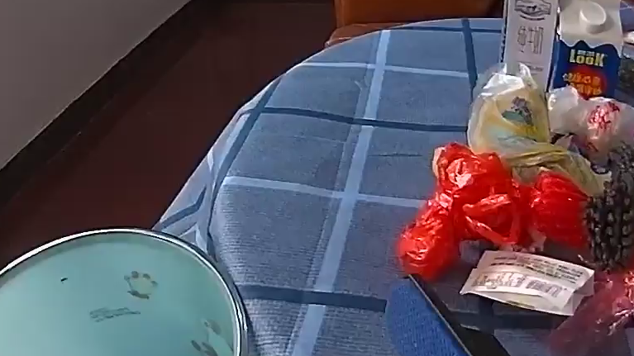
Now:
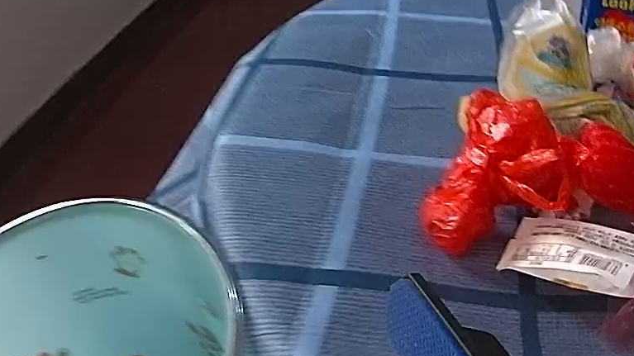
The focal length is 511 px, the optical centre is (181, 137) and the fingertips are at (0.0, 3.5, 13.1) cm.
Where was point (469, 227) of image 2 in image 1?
[437, 258]
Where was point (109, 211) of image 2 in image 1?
[127, 240]
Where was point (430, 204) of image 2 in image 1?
[404, 239]
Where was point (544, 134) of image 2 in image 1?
[501, 182]
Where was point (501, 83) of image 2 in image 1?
[470, 136]
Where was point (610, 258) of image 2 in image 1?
[552, 284]
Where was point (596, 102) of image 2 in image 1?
[552, 152]
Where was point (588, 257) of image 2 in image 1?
[534, 282]
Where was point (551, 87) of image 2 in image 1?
[514, 140]
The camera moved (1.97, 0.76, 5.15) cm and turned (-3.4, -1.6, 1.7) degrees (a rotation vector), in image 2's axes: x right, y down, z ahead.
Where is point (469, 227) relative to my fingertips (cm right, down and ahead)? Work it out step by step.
Match in image 1: (437, 258)
Lens distortion: too large to triangulate
Estimated depth: about 21.4 cm
Right of the camera: about 13.8 cm
Down from the camera: about 4.3 cm
From the fingertips = (right, down, depth) - fingertips = (13.8, 4.3, 21.4) - (0.0, 3.5, 13.1) = (13.8, 0.8, 8.3) cm
Between the fingers? no
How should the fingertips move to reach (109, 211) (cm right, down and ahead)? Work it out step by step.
Match in image 1: (127, 240)
Lens distortion: small
With the camera's turn undone = (127, 240) rotated by (3.4, 1.6, -1.7) degrees = (144, 210)
Parallax in x = 144 - 109 = 35 px
Pixels from centre = 144 - 181 = -37 px
Depth = (focal length * move right - pixels from centre * move ahead) / parallax = (511 * 1.97 - (-37) * 5.15) / 35 = (1006.67 - (-190.55)) / 35 = 1197.22 / 35 = 34.2 cm
Right of the camera = (x - centre x) * depth / focal length = (109 - 181) * 34.2 / 511 = -4.8 cm
Down from the camera = (y - centre y) * depth / focal length = (211 - 137) * 34.2 / 511 = 5.0 cm
From the fingertips = (right, down, depth) - fingertips = (-4.8, 5.0, 34.2) - (0.0, 3.5, 13.1) = (-4.8, 1.5, 21.1) cm
Between the fingers? no
